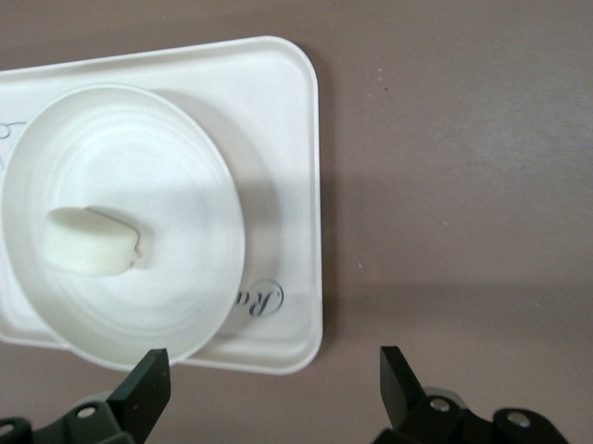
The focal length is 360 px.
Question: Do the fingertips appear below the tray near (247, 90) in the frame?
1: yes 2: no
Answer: 1

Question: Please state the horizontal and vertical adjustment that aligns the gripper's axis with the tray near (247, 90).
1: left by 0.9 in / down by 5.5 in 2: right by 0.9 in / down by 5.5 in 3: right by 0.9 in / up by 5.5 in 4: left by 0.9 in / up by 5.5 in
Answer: 4

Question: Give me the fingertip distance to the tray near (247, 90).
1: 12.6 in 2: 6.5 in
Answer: 2

